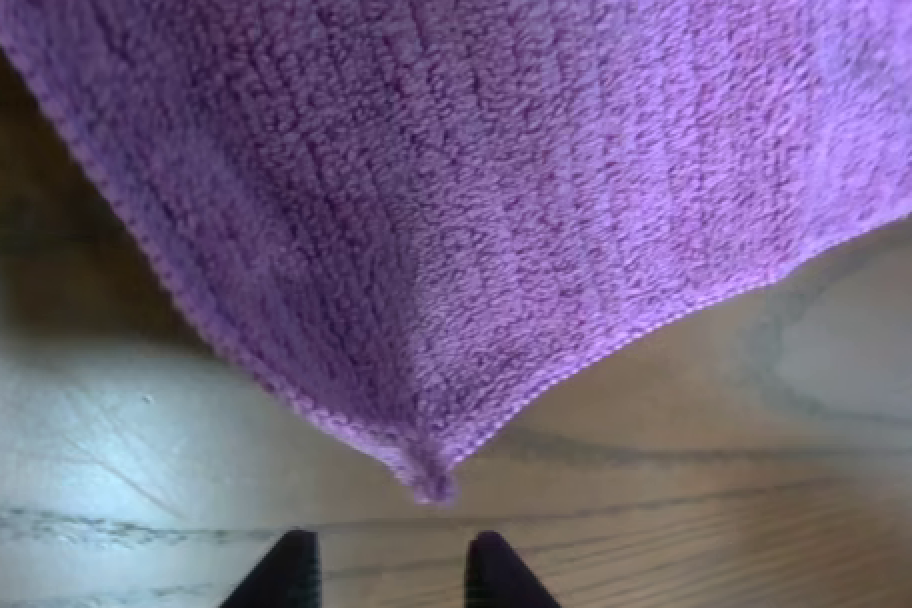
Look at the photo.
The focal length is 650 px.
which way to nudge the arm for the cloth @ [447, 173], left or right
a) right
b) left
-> a
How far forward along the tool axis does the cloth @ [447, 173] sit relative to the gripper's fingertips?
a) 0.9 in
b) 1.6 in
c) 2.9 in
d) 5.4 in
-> b
